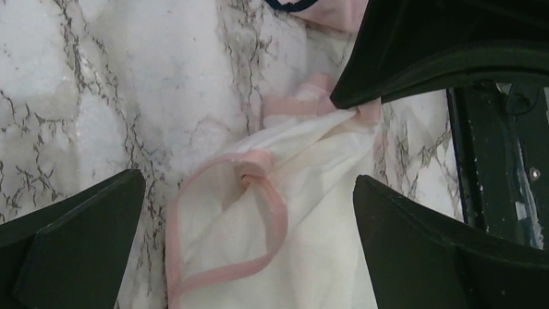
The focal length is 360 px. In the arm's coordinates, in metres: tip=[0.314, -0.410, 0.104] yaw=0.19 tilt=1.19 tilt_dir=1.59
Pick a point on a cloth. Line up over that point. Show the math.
Cloth: at (261, 237)
Going straight down, the gripper lands at: (210, 200)
Error right in the picture ≈ 0.019 m
Error up in the picture ≈ -0.020 m
Picture right, in the arm's axes = (cos(yaw), sin(yaw)) = (cos(0.19), sin(0.19)) = (0.982, 0.189)
Picture up, in the arm's axes = (-sin(yaw), cos(yaw)) = (-0.189, 0.982)
Move = error right * picture right + error up * picture up = 0.019 * (0.982, 0.189) + (-0.020) * (-0.189, 0.982) = (0.022, -0.016) m
Target = tip + move = (0.314, -0.410) + (0.022, -0.016) = (0.336, -0.426) m
Length of the move = sqrt(0.022^2 + (-0.016)^2) = 0.027 m
Lined up to begin with (within 0.02 m)? 0.027 >= 0.02, so no
